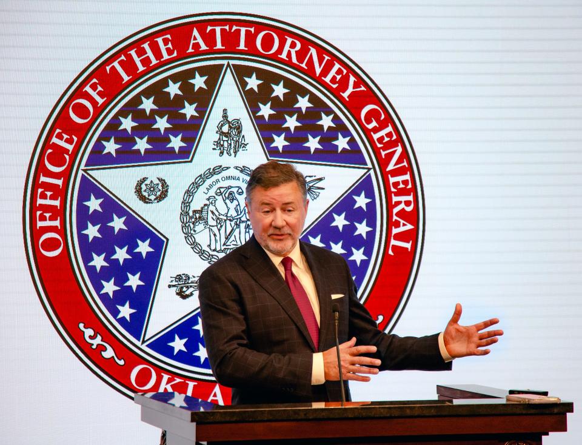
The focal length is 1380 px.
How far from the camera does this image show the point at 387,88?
7527mm

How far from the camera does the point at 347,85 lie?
24.7ft

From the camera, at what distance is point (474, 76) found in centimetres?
766

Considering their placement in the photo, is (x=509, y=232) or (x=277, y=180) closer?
(x=277, y=180)

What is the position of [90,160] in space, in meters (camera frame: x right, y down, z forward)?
(-1.03, -0.32, 7.11)

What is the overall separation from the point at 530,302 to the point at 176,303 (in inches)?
76.8

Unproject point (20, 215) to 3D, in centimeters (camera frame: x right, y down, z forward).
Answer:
(-137, -4, 697)

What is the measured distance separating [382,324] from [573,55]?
193 centimetres

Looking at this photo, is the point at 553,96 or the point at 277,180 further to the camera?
the point at 553,96

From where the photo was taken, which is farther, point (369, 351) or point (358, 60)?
point (358, 60)

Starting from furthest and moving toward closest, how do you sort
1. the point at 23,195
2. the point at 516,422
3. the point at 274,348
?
the point at 23,195 > the point at 274,348 > the point at 516,422

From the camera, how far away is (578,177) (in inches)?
303

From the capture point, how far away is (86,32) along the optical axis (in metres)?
7.18

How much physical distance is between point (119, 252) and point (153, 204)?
30 centimetres

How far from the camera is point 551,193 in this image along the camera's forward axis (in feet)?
25.1

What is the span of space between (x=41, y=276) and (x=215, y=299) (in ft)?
8.03

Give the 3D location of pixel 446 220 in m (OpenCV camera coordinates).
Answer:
(0.84, -0.01, 7.46)

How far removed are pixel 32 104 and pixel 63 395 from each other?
1.49 m

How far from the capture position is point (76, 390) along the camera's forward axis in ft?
22.6

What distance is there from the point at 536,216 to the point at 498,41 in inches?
39.6

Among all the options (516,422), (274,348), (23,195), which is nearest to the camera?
(516,422)

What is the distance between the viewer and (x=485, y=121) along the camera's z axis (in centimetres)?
763

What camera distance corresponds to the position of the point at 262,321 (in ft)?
15.5
